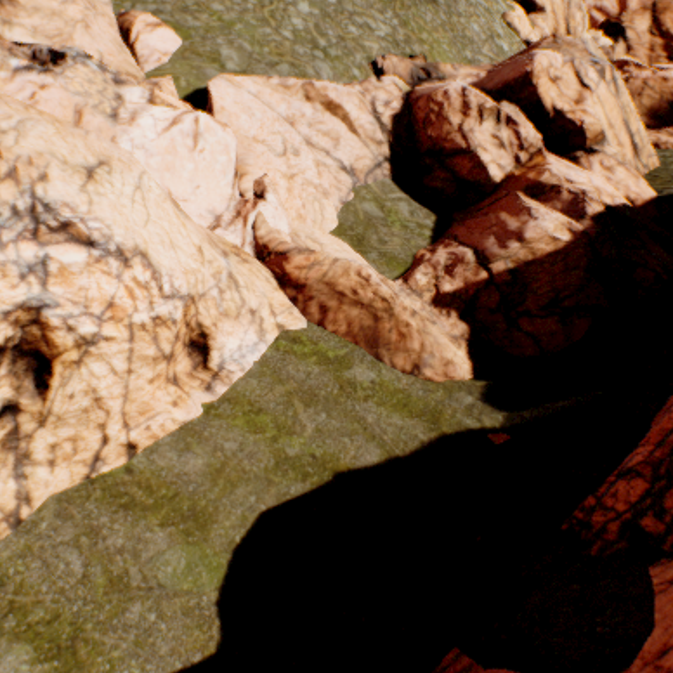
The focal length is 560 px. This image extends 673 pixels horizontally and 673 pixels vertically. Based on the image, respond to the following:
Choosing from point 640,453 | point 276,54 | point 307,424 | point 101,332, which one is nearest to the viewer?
point 640,453

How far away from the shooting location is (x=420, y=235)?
22623 mm

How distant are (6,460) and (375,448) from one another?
8222 millimetres

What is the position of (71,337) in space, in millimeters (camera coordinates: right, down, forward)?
(-5181, -18, 10841)

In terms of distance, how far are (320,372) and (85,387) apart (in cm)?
649

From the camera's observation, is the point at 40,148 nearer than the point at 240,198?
Yes

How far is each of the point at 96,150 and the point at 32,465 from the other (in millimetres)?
6895

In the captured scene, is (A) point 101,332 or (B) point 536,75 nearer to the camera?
(A) point 101,332

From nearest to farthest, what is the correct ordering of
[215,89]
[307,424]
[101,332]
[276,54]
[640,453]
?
[640,453]
[101,332]
[307,424]
[215,89]
[276,54]

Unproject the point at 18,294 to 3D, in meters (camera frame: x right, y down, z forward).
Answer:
(-5.72, -0.79, 9.89)

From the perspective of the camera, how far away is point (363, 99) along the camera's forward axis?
983 inches

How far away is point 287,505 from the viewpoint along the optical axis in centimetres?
1295

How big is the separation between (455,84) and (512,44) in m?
22.1

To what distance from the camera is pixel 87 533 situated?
1164cm

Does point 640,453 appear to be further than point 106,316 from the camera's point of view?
No

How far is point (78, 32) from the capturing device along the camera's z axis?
20.9m

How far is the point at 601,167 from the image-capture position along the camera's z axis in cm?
2498

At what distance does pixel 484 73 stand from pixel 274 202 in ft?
51.5

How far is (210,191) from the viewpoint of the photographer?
17.8 meters

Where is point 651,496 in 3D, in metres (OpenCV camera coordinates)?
(5.29, 2.66, 9.61)

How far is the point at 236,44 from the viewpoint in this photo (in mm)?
25526

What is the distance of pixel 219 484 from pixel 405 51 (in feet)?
94.2

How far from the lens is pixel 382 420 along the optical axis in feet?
49.7
